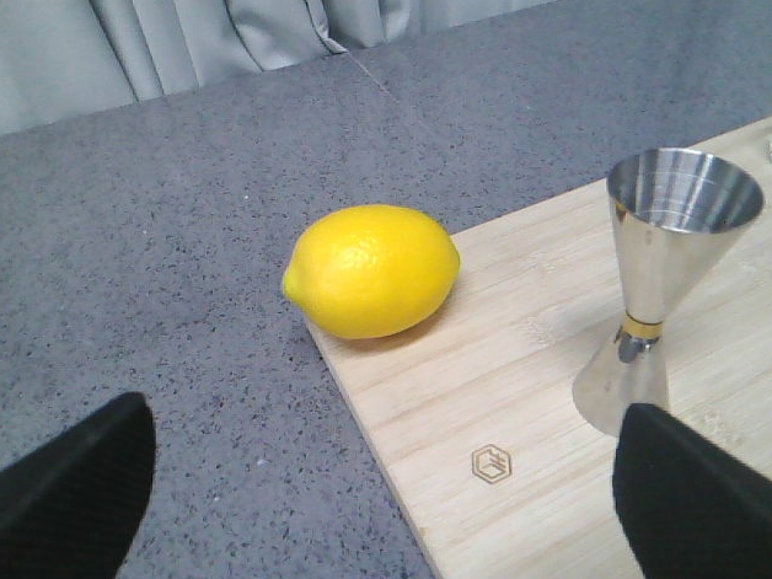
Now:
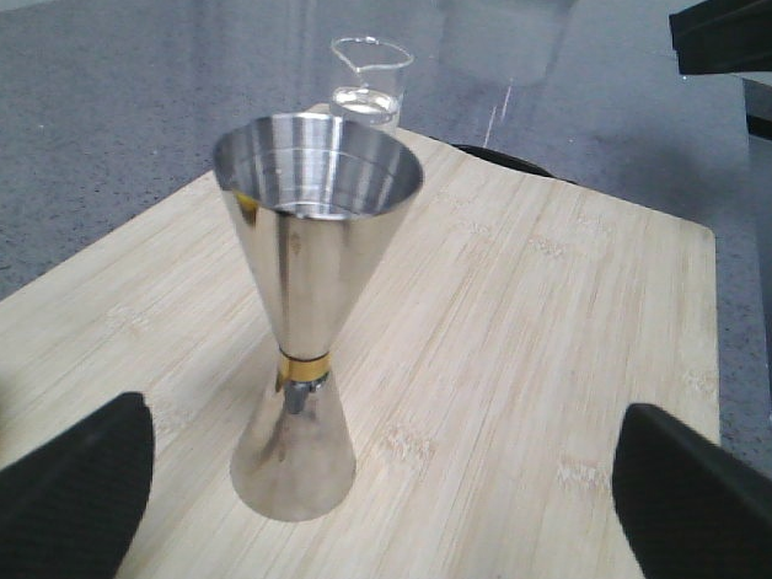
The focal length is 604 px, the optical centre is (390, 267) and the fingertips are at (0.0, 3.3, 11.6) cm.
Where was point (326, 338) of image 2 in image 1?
[660, 311]
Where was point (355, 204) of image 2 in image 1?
[708, 219]
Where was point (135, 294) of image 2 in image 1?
[552, 246]
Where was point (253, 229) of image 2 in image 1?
[621, 225]
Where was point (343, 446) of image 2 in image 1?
[658, 401]
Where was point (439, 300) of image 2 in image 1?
out of view
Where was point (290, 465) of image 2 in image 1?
[612, 394]
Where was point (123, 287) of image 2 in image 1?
[546, 239]
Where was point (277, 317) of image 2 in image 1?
[628, 288]
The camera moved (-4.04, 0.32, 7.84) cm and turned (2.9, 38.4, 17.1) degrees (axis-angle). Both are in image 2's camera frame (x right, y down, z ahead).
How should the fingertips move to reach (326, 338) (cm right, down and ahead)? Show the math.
Same point in image 1: (660, 311)
Lens distortion: small
Without the rotation = (660, 311) rotated by (-2.9, -38.4, -17.1) degrees = (247, 322)
Disparity in x = 247 − 326 = -79 px
Pixels from centre = 247 − 390 = -143 px
Depth = (focal length × move right − pixels from centre × move ahead) ÷ disparity = (604 × (-4.04) − (-143) × 7.84) ÷ (-79) = (-2440.16 − (-1121.12)) ÷ (-79) = -1319.04 ÷ (-79) = 16.7 cm
Right of the camera = (x − centre x) × depth ÷ focal length = (326 − 390) × 16.7 ÷ 604 = -1.8 cm
Down from the camera = (y − centre y) × depth ÷ focal length = (338 − 267) × 16.7 ÷ 604 = 2.0 cm
From the fingertips = (right, down, depth) − fingertips = (-1.8, 2.0, 16.7) − (0.0, 3.3, 11.6) = (-1.8, -1.3, 5.1) cm
Between the fingers? no
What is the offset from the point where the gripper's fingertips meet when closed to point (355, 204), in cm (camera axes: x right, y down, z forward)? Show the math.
Same point in image 1: (708, 219)
Lens distortion: small
Without the rotation = (708, 219) rotated by (-2.9, -38.4, -17.1) degrees = (261, 229)
Disparity in x = 261 − 355 = -94 px
Pixels from centre = 261 − 390 = -129 px
Depth = (focal length × move right − pixels from centre × move ahead) ÷ disparity = (604 × (-4.04) − (-129) × 7.84) ÷ (-94) = (-2440.16 − (-1011.36)) ÷ (-94) = -1428.8 ÷ (-94) = 15.2 cm
Right of the camera = (x − centre x) × depth ÷ focal length = (355 − 390) × 15.2 ÷ 604 = -0.9 cm
Down from the camera = (y − centre y) × depth ÷ focal length = (204 − 267) × 15.2 ÷ 604 = -1.6 cm
From the fingertips = (right, down, depth) − fingertips = (-0.9, -1.6, 15.2) − (0.0, 3.3, 11.6) = (-0.9, -4.9, 3.6) cm
Between the fingers? no
